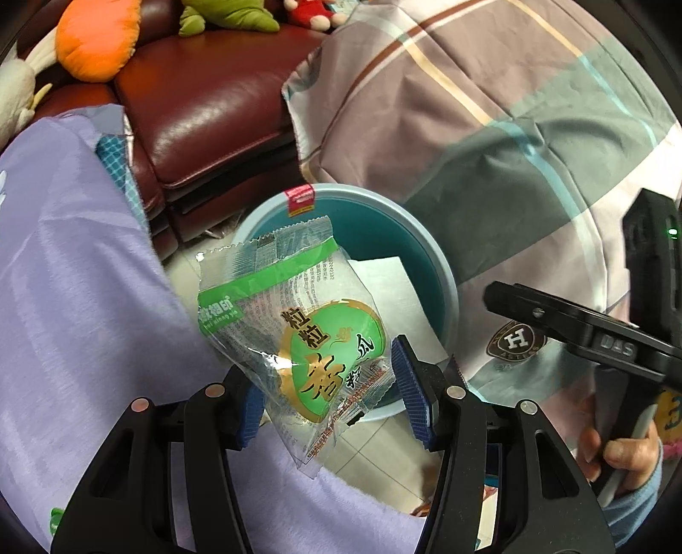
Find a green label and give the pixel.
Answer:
[298, 323]

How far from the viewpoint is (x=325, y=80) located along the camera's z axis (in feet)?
0.92

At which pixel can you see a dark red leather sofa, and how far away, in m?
(200, 106), 0.297 m

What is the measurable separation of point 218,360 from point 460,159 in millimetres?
289

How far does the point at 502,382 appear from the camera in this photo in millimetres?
295

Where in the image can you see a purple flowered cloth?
[72,276]

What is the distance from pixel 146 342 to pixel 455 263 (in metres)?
0.30

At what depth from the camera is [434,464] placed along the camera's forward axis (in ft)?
1.91

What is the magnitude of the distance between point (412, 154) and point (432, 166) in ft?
0.09

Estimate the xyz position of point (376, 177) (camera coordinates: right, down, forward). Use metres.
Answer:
(0.051, -0.117, 0.289)

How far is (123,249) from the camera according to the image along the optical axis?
0.16m

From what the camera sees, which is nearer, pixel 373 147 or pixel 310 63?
pixel 373 147

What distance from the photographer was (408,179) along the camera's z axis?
265 millimetres

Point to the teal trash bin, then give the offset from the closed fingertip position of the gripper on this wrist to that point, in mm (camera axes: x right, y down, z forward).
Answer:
(426,256), offset (106, -59, 153)

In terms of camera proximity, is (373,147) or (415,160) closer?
(415,160)

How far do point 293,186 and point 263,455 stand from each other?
23.14 inches

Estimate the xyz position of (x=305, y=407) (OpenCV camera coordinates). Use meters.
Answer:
(-0.010, 0.047, 0.085)

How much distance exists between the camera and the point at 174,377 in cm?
12.8

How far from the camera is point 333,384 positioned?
0.288ft

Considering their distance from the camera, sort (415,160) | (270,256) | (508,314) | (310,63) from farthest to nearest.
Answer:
(310,63)
(415,160)
(508,314)
(270,256)

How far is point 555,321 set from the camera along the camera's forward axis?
0.10 m
